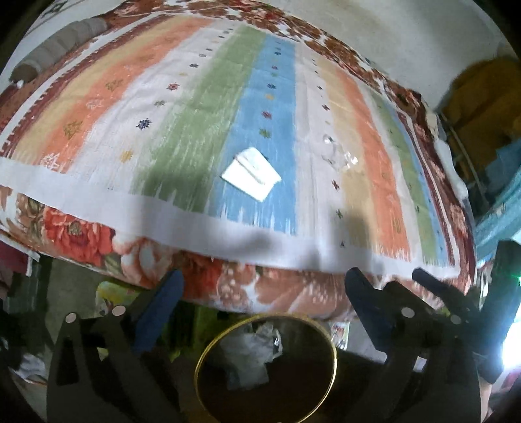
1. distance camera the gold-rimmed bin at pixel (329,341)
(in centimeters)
28.4 cm.
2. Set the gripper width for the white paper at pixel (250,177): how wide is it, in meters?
Just about 0.068 m.
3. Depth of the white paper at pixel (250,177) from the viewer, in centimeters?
26.5 cm from the camera.
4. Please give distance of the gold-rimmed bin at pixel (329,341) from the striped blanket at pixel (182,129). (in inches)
About 16.5 in, straight-line.
